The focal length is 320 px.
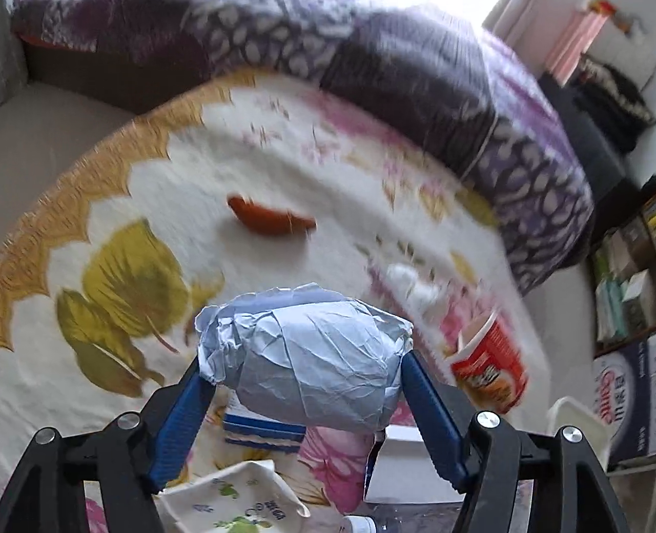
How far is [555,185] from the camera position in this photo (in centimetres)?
41.5

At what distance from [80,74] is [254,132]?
0.726 m

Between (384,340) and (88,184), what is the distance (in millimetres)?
310

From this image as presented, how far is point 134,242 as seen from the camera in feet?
0.767

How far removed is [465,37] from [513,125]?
21.90 inches

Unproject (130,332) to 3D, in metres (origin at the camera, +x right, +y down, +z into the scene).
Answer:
(-0.148, 0.049, 0.202)

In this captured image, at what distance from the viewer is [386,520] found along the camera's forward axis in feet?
0.537

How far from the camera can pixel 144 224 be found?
0.802ft

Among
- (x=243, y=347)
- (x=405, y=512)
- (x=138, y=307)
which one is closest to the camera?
(x=243, y=347)

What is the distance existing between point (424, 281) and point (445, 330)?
0.175 feet

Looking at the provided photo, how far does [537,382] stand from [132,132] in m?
0.559

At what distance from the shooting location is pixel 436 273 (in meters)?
0.316

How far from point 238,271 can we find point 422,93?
0.369m

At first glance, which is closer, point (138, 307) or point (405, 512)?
point (405, 512)

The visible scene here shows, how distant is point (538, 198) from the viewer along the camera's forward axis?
0.427 metres

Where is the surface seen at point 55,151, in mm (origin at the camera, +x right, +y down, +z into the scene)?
(-657, -292, 515)

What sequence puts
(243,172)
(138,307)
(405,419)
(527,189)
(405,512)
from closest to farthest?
(405,512) → (138,307) → (405,419) → (243,172) → (527,189)

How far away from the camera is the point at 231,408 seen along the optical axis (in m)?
0.188

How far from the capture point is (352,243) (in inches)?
11.89

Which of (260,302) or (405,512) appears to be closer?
(260,302)

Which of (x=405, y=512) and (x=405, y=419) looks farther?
(x=405, y=419)

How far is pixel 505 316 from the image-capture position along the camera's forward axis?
0.336 m

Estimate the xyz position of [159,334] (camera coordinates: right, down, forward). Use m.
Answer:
(-0.126, 0.050, 0.209)
